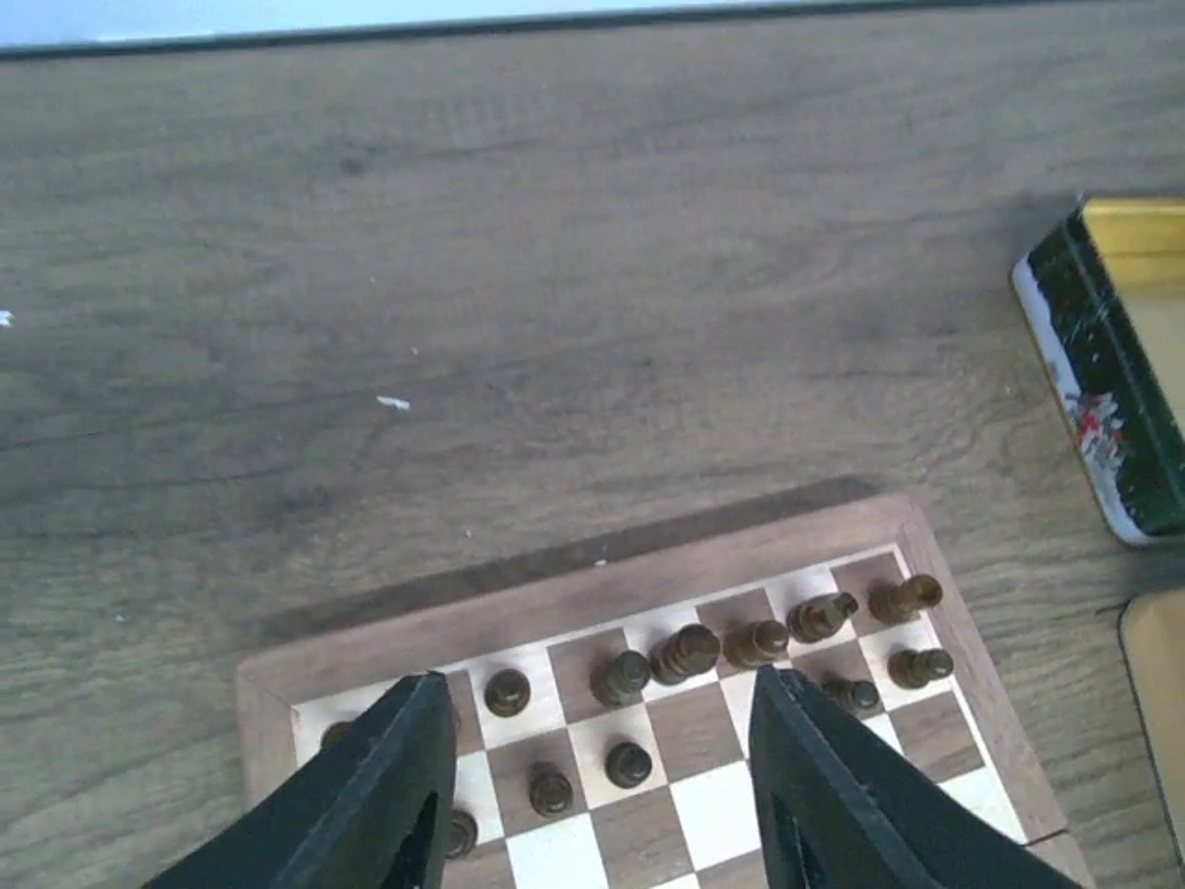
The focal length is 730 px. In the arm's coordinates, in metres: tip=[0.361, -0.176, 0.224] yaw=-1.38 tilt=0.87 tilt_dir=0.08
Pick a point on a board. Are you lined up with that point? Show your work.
Board: pixel (680, 832)
Going straight down, the gripper lands at: (544, 759)
Gap right in the picture ≈ 0.049 m
Gap up in the picture ≈ -0.025 m
Picture right, in the arm's axes = (cos(yaw), sin(yaw)) = (cos(-1.38), sin(-1.38)) = (0.190, -0.982)
Picture up, in the arm's axes = (-sin(yaw), cos(yaw)) = (0.982, 0.190)
Move = gap right × picture right + gap up × picture up = 0.049 × (0.190, -0.982) + (-0.025) × (0.982, 0.190) = (-0.015, -0.053) m
Target = tip + move = (0.361, -0.176) + (-0.015, -0.053) = (0.346, -0.229) m
Distance to move = √((-0.015)² + (-0.053)²) = 0.055 m
Lined up (within 0.02 m)? 0.055 ≥ 0.02, so no
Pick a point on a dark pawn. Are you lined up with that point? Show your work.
Dark pawn: pixel (626, 763)
Going straight down, the gripper lands at: (544, 759)
Gap right in the picture ≈ 0.028 m
Gap up in the picture ≈ -0.002 m
Picture right, in the arm's axes = (cos(yaw), sin(yaw)) = (cos(-1.38), sin(-1.38)) = (0.190, -0.982)
Picture up, in the arm's axes = (-sin(yaw), cos(yaw)) = (0.982, 0.190)
Move = gap right × picture right + gap up × picture up = 0.028 × (0.190, -0.982) + (-0.002) × (0.982, 0.190) = (0.003, -0.028) m
Target = tip + move = (0.361, -0.176) + (0.003, -0.028) = (0.364, -0.204) m
Distance to move = √(0.003² + (-0.028)²) = 0.028 m
Lined up (within 0.02 m)? 0.028 ≥ 0.02, so no
